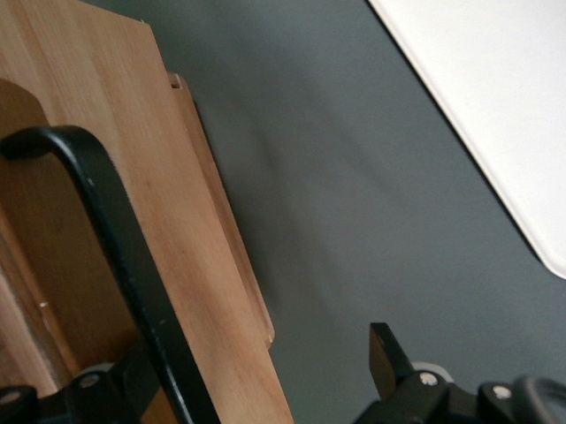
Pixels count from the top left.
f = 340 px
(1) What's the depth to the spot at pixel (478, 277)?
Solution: About 34.4 cm.
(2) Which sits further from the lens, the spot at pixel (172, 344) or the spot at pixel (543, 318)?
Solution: The spot at pixel (543, 318), I'd say.
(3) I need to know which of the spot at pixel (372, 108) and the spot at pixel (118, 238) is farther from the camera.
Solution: The spot at pixel (372, 108) is further.
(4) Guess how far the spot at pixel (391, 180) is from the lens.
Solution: 34.6 cm from the camera.
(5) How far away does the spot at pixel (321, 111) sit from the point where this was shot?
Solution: About 34.8 cm from the camera.
